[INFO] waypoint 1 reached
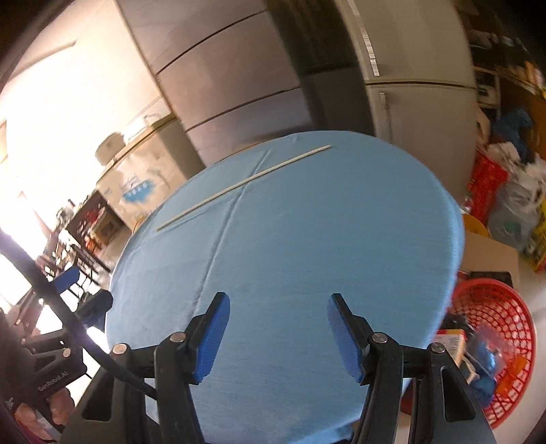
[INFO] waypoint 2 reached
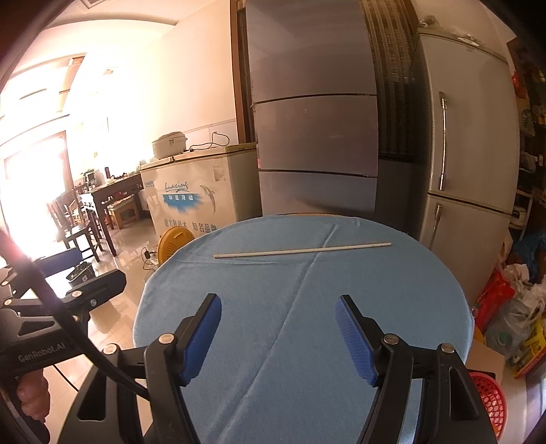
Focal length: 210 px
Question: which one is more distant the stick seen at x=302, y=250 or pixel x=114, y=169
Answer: Pixel x=114, y=169

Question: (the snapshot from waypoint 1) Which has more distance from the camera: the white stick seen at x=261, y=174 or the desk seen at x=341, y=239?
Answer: The white stick

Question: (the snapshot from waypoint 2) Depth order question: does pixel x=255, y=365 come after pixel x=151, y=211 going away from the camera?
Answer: No

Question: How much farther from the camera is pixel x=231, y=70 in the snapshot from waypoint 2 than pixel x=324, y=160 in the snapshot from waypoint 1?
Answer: 87.7 cm

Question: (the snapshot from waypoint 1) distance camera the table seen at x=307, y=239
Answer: 31.7 cm

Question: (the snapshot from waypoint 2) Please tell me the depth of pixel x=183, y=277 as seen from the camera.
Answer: 52.8 cm

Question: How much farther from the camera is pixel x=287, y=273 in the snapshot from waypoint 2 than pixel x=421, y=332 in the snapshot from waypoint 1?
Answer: 35.1 cm

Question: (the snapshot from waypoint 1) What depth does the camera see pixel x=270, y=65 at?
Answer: 54.0 cm

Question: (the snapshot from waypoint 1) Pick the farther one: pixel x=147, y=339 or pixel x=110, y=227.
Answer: Pixel x=110, y=227

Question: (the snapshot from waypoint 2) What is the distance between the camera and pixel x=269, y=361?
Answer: 30.4 cm

